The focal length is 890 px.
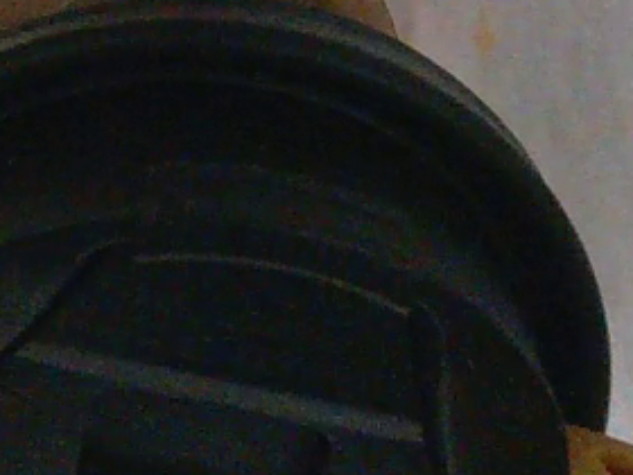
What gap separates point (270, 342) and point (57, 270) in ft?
0.057

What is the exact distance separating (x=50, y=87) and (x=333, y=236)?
2.9 cm

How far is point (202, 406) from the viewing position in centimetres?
7.2

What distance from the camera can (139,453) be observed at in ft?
0.241

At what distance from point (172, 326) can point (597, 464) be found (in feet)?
0.140

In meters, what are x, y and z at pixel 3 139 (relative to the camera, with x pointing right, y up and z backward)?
(-0.027, 0.008, -0.074)

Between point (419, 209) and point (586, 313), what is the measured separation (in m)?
0.023

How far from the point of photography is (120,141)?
0.235ft

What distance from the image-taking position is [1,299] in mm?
66

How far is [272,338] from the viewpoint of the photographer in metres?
0.071

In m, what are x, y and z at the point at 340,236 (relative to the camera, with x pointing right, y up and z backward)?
(0.002, 0.000, -0.069)

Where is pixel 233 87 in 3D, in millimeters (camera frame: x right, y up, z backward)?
(-7, 13, -77)

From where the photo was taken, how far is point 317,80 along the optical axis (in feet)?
0.257

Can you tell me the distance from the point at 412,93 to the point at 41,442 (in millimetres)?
43

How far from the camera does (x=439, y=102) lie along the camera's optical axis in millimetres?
80

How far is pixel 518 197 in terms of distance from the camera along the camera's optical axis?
3.32 inches

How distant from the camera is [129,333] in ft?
0.226
